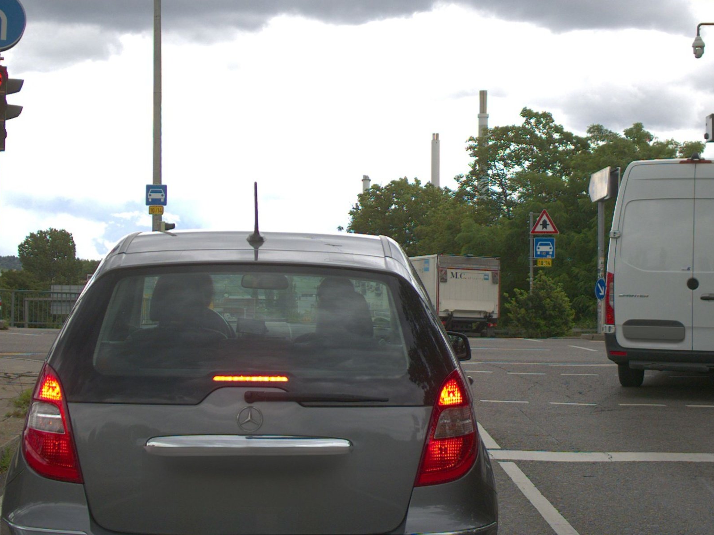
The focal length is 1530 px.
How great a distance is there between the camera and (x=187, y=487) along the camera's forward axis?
5.13 metres

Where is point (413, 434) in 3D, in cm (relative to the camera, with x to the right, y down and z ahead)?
(19, 56, 511)

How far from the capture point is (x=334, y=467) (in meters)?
5.11

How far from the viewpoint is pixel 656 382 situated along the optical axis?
1904cm

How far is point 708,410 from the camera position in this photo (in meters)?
15.5

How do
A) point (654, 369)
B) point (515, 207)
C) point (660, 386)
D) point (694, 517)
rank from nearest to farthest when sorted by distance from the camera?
point (694, 517)
point (654, 369)
point (660, 386)
point (515, 207)

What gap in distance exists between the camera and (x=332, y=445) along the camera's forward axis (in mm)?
5043

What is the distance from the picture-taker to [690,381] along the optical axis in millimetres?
19030

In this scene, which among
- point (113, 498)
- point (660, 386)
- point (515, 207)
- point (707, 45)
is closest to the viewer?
point (113, 498)

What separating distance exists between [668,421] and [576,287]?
137 feet

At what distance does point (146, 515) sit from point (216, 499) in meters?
0.23

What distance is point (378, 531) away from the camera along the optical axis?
16.7 feet

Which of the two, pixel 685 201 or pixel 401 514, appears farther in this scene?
pixel 685 201

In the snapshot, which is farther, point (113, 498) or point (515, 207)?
point (515, 207)

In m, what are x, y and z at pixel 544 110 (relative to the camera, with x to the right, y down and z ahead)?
(9.12, -7.60, 74.48)

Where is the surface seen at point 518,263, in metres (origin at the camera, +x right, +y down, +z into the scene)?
(5.71, -0.14, 54.16)

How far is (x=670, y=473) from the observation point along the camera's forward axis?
35.3ft

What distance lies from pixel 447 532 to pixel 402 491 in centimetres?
20

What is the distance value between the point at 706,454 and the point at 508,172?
208 ft

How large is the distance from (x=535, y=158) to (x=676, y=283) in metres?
58.9

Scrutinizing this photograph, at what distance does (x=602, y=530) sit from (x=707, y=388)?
33.3ft

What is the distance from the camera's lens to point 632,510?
359 inches

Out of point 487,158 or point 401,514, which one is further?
point 487,158
